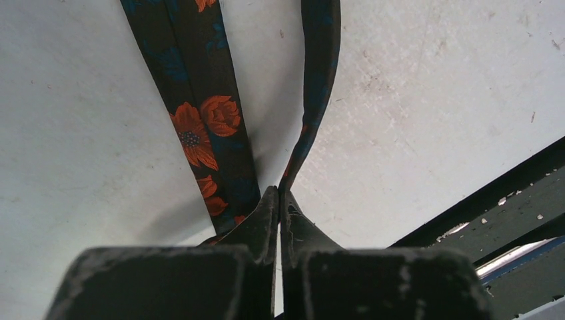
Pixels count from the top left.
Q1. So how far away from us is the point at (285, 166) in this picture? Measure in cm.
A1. 17.9

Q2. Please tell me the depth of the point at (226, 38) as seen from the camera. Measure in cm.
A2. 14.5

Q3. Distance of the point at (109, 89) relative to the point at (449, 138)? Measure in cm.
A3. 19.9

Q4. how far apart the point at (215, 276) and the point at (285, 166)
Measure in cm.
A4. 14.7

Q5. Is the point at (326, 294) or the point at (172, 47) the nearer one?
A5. point at (326, 294)

